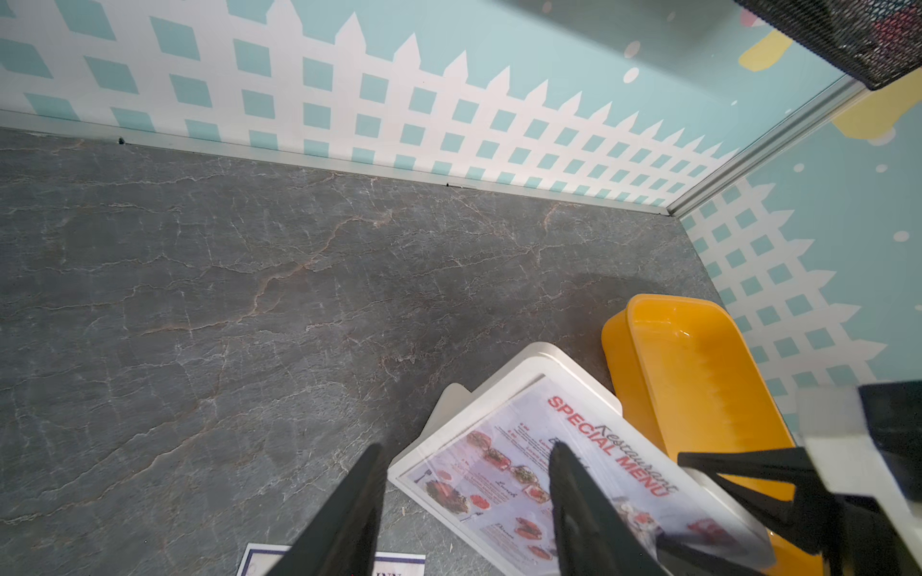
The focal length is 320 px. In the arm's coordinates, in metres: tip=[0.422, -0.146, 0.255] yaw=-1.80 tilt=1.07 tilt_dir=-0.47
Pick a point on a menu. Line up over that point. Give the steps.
Menu: at (481, 476)
Spot straight below the gripper: (354, 480)
Offset right in the picture ≈ 0.066 m
Offset up in the picture ≈ 0.000 m
Picture right, in the arm's axes = (cos(yaw), sin(yaw)) = (cos(-1.80), sin(-1.80)) = (-0.227, -0.974)
Picture up, in the arm's axes = (-sin(yaw), cos(yaw)) = (0.974, -0.227)
Move = offset right · picture right + offset up · picture up = 0.066 · (-0.227, -0.974) + 0.000 · (0.974, -0.227) = (-0.015, -0.064) m
Goal = tip + move = (0.422, -0.146) + (-0.015, -0.064) = (0.407, -0.210) m
Length of the move = √((-0.015)² + (-0.064)²) = 0.066 m
Already lined up (within 0.02 m)? 0.066 ≥ 0.02, so no
